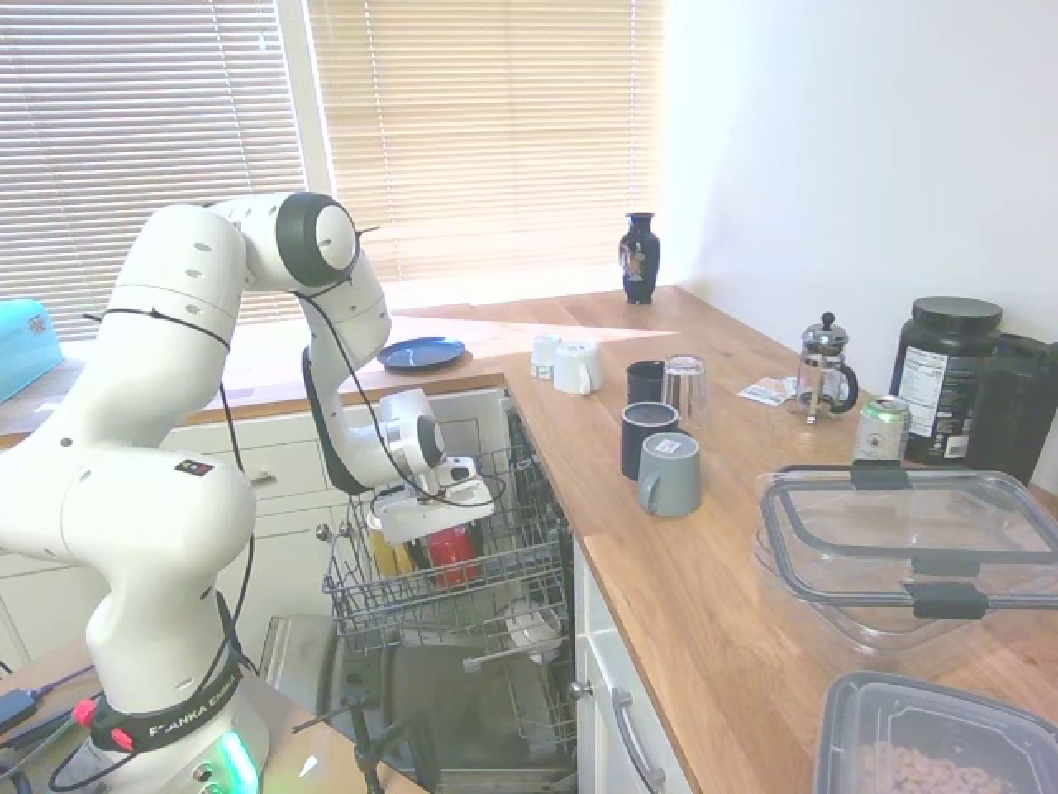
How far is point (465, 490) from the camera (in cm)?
112.5
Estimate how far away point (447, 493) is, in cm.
111.9
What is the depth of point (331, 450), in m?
0.963
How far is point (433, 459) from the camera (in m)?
1.002
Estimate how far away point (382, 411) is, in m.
1.072
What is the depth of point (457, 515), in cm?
112.7
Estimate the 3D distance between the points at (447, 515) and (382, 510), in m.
0.110
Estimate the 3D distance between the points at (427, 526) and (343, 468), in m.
0.217
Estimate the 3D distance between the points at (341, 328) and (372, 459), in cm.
22.8
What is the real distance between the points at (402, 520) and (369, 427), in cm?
20.1
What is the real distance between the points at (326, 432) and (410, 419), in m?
0.126
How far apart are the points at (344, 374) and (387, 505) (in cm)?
30.5
